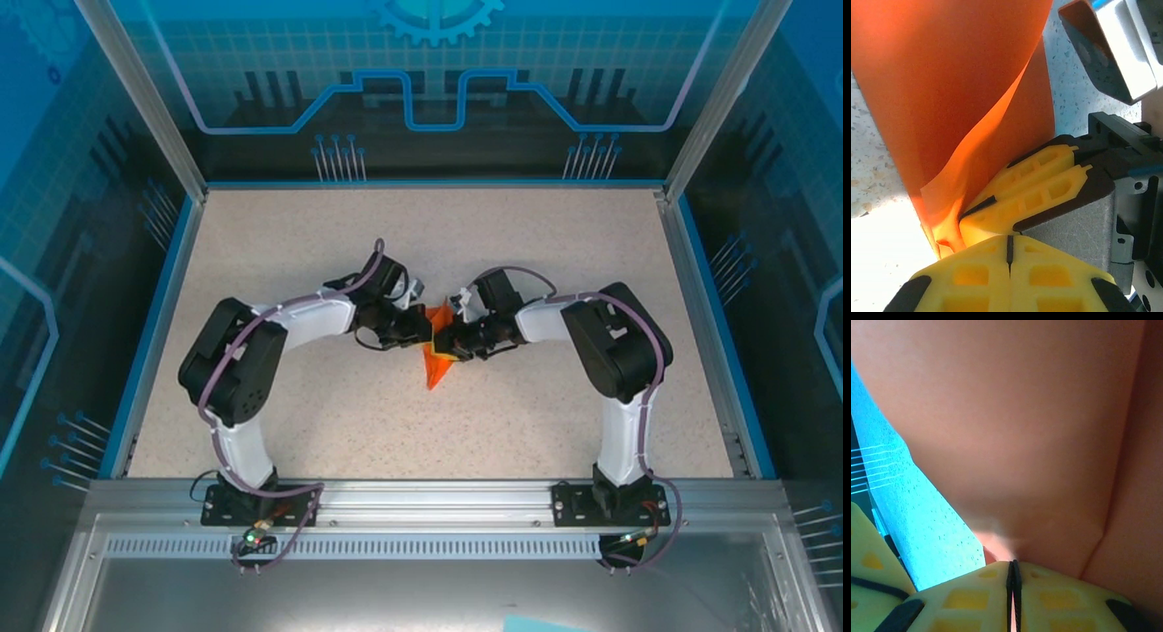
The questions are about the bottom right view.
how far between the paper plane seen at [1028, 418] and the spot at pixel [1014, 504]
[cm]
Roughly 2.7 cm.
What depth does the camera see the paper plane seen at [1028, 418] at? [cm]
Roughly 6.2 cm.
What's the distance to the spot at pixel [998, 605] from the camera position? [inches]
Roughly 2.4 in.
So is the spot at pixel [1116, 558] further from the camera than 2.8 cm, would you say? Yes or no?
Yes.
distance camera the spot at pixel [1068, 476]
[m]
Roughly 0.063 m.
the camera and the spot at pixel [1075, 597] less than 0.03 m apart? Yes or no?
No.
